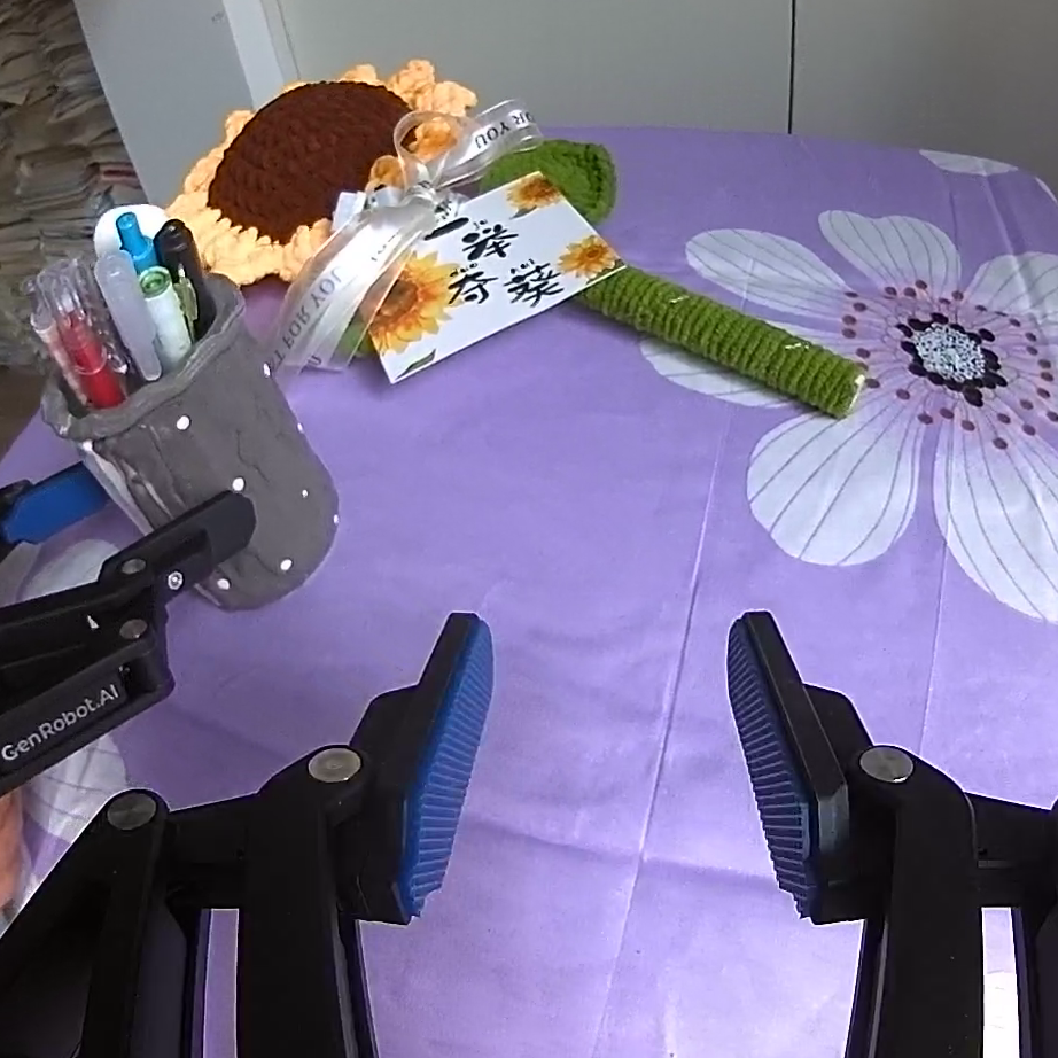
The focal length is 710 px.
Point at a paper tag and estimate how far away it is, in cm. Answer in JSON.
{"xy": [513, 250], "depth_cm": 30.9}
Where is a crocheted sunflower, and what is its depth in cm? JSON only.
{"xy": [258, 199], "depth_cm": 33.4}
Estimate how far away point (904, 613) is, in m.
0.210
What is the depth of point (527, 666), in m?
0.210
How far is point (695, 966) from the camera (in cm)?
14.6
